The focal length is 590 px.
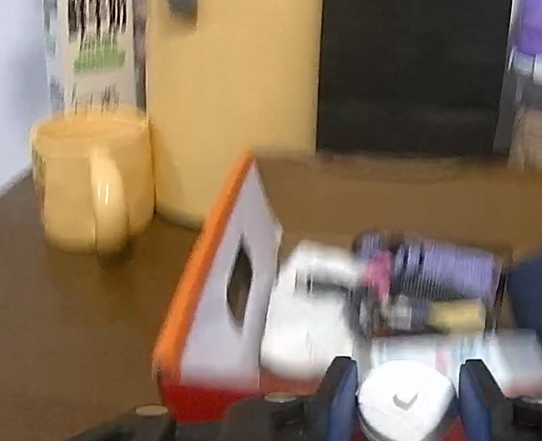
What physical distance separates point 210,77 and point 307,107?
8.9 cm

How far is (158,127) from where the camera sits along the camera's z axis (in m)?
0.443

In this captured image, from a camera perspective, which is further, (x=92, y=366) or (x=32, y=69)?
(x=32, y=69)

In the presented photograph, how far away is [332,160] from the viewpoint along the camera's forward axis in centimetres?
39.1

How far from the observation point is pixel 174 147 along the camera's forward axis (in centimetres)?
44.1

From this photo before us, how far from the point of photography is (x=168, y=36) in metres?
0.406

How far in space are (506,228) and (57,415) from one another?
31.7 centimetres

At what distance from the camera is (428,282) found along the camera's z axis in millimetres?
335

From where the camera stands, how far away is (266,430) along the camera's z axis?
93 mm

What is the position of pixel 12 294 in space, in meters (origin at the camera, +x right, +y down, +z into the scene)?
(-0.176, 0.048, 0.368)

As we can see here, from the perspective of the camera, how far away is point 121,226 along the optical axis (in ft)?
1.255

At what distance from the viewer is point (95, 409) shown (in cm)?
27.6

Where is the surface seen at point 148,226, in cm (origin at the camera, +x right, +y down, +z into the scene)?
(-9.6, 0.5, 45.5)

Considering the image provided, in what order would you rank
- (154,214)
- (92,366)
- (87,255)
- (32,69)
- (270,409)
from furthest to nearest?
1. (32,69)
2. (154,214)
3. (87,255)
4. (92,366)
5. (270,409)

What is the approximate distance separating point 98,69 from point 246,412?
47.5 cm

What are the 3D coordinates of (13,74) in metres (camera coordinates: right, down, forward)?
(-0.350, -0.187, 0.717)

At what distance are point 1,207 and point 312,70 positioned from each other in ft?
0.970

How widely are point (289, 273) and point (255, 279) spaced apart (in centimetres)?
2.4

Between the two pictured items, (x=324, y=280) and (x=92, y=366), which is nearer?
(x=92, y=366)

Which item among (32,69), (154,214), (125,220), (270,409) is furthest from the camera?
(32,69)

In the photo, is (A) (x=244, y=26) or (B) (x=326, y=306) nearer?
(B) (x=326, y=306)

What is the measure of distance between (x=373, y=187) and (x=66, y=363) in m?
0.227

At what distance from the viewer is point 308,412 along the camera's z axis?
0.361 ft
